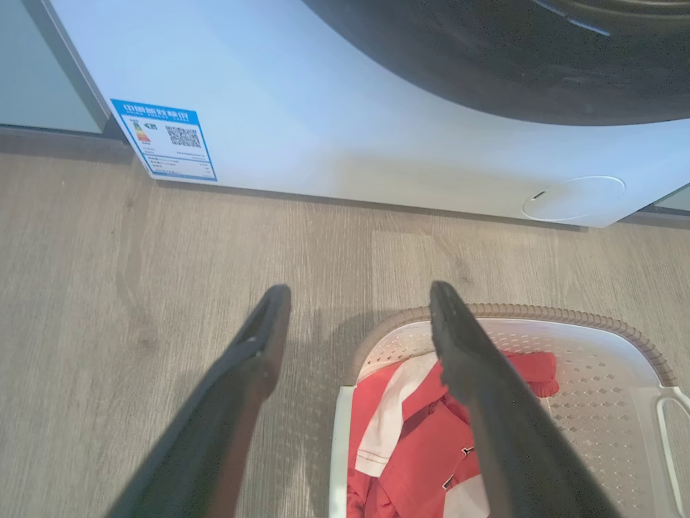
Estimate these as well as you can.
What is the true 3D distance from point <71, 396> to point <397, 250>?
A. 25.1 cm
B. 17.1 cm
C. 37.0 cm
D. 11.6 cm
C. 37.0 cm
What is the true 3D distance from point <584, 205> to point <545, 208>?
A. 2.9 cm
B. 4.6 cm
B. 4.6 cm
What is the true 3D distance from point <73, 339> to point <371, 121>?
A. 23.0 cm
B. 55.9 cm
C. 35.9 cm
C. 35.9 cm
Which lies at the greater depth: point <73, 339> or point <282, 24>?
A. point <282, 24>
B. point <73, 339>
B. point <73, 339>
Along the viewing direction, how far away is point <397, 250>?
A. 413.3 cm
B. 93.9 cm
C. 44.7 cm
D. 197.0 cm
C. 44.7 cm
Give me the range from the camera to point <71, 396>.
A. 48.8 cm
B. 34.8 cm
B. 34.8 cm
